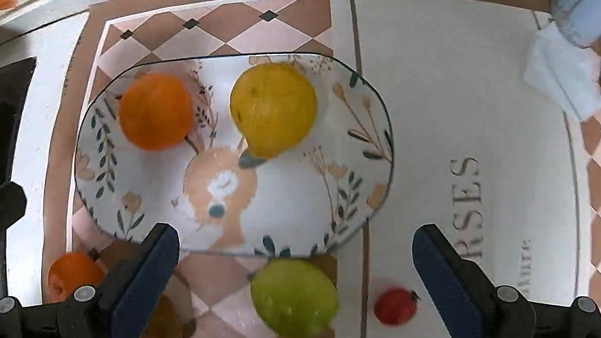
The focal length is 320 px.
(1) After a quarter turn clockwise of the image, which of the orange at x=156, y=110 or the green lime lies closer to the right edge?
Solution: the orange
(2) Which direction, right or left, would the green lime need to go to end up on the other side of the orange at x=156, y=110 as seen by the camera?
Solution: left
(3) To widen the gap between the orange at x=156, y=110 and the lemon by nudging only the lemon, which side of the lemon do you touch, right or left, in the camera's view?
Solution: left
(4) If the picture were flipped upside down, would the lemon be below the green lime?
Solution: yes
